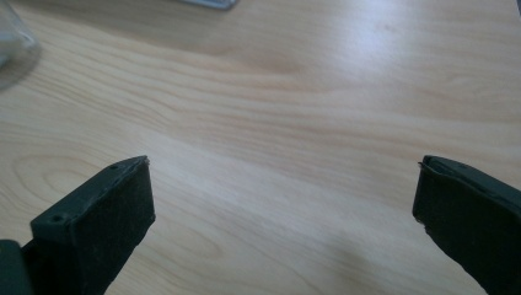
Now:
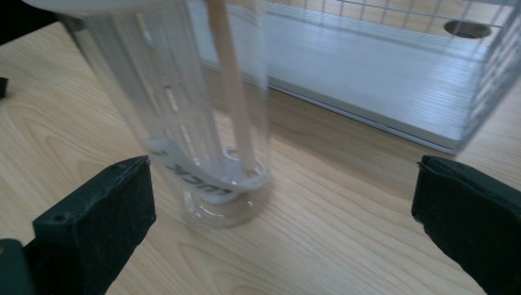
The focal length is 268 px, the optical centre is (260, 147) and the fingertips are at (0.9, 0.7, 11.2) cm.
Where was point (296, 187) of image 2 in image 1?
[67, 55]
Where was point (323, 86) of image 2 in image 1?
out of view
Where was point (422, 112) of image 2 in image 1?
out of view
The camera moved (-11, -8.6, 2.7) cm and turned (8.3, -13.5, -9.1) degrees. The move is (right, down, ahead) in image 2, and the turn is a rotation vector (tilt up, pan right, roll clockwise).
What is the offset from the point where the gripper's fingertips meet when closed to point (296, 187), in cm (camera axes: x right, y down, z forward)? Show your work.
Same point in image 1: (67, 55)
Lens distortion: small
Without the rotation = (67, 55) rotated by (-8.3, 13.5, 9.1) degrees = (166, 85)
Shift in x = 166 - 296 = -130 px
Pixels from centre = 166 - 260 = -94 px
Depth = (focal length * move right - pixels from centre * move ahead) / shift = (268 * (-11) - (-94) * 2.7) / (-130) = (-2948 - (-253.8)) / (-130) = -2694.2 / (-130) = 20.7 cm
Right of the camera = (x - centre x) * depth / focal length = (296 - 260) * 20.7 / 268 = 2.8 cm
Down from the camera = (y - centre y) * depth / focal length = (187 - 147) * 20.7 / 268 = 3.1 cm
Offset = (right, down, depth) - fingertips = (2.8, 3.1, 20.7) - (0.9, 0.7, 11.2) = (1.9, 2.4, 9.5) cm
If I closed now, would that point be between the fingertips? no
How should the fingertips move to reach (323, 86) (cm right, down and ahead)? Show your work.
Same point in image 1: out of view, so can't triangulate
Depth by eye ≈ 24.9 cm
Right of the camera = (x - centre x) * depth / focal length = (323 - 260) * 24.9 / 268 = 5.9 cm
Down from the camera = (y - centre y) * depth / focal length = (86 - 147) * 24.9 / 268 = -5.7 cm
Offset = (right, down, depth) - fingertips = (5.9, -5.7, 24.9) - (0.9, 0.7, 11.2) = (5.0, -6.4, 13.7) cm
If I closed now, would that point be between the fingertips? no
